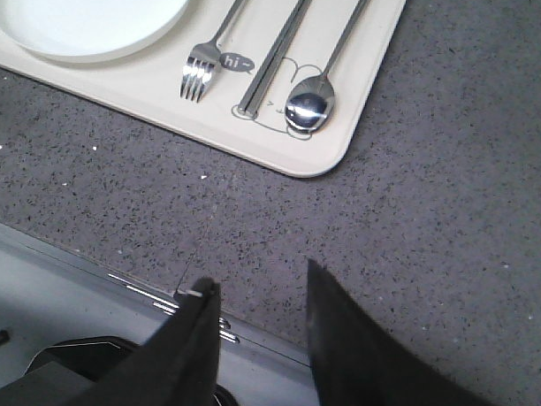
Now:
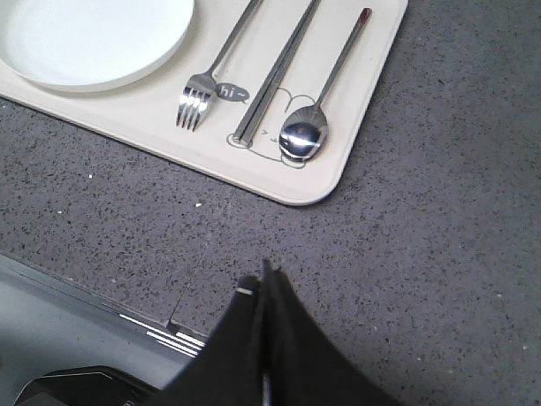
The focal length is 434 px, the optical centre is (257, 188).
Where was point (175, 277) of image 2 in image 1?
[181, 248]
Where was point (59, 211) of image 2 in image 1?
[64, 183]
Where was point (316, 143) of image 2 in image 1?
[323, 114]
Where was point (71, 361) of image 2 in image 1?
[80, 332]
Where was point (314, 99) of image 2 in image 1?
[321, 69]
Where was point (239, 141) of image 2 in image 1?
[244, 112]
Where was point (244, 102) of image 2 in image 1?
[249, 72]
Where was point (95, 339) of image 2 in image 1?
[103, 310]
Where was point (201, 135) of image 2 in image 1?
[205, 107]
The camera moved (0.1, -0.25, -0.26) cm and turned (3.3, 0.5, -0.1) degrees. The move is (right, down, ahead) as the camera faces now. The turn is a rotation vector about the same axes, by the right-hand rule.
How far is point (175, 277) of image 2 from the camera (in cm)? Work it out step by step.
Same point in image 1: (181, 248)
Lens distortion: small
Corrected for the turn = (181, 248) rotated by (-3.3, -0.5, 0.1) degrees = (176, 274)
Disparity in y = 274 - 277 = -3 px, too small to triangulate
Depth ~ 30.4 cm
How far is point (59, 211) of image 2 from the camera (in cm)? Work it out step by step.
Same point in image 1: (64, 183)
Lens distortion: small
Corrected for the turn = (64, 183) rotated by (-3.3, -0.5, 0.1) degrees = (59, 208)
Disparity in y = 208 - 211 = -3 px, too small to triangulate
Depth ~ 32.7 cm
